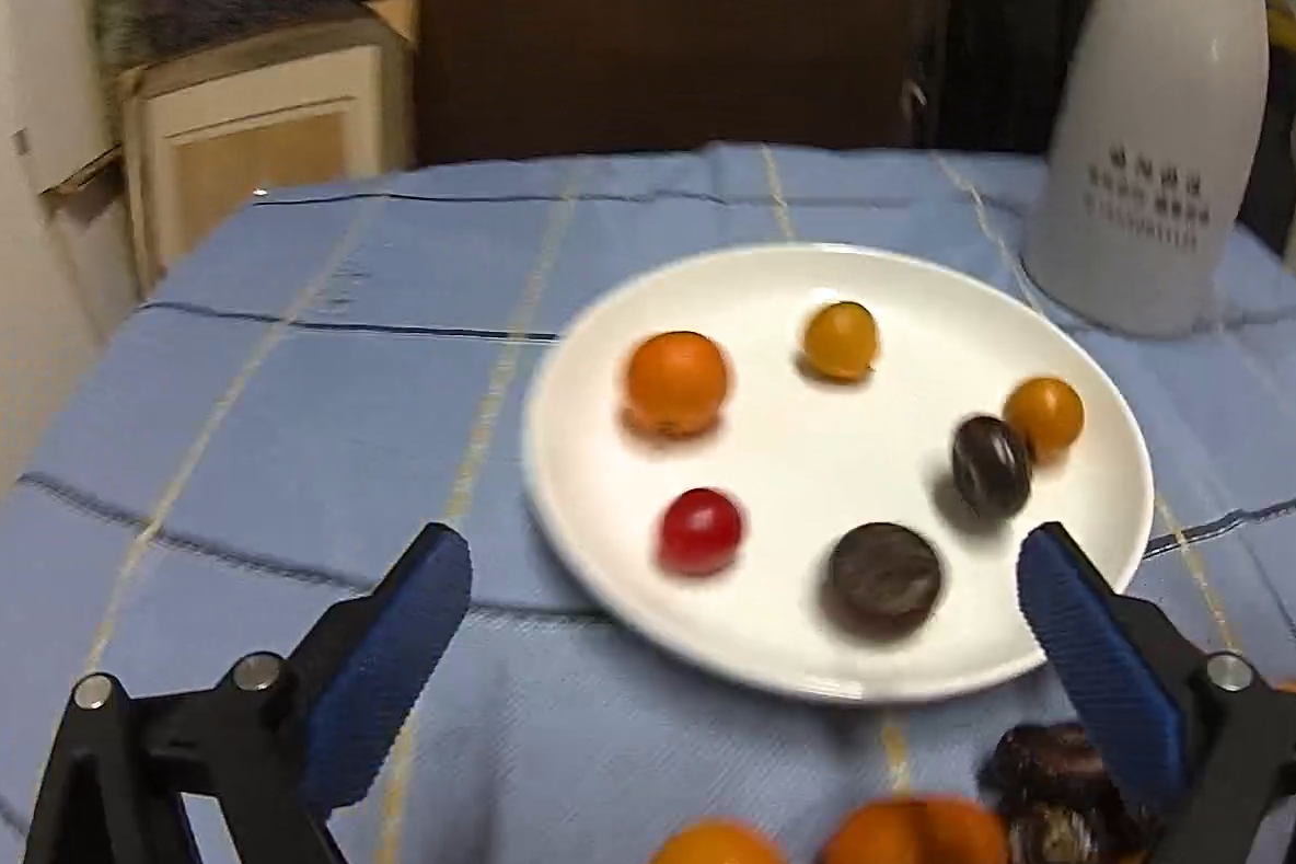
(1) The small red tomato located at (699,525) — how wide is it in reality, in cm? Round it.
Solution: 3 cm
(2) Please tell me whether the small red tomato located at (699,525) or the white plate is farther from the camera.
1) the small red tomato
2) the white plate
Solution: 2
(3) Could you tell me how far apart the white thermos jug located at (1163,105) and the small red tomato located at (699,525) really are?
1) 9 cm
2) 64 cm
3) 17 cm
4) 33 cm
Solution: 4
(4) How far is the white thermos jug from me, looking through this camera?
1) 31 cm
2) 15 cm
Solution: 1
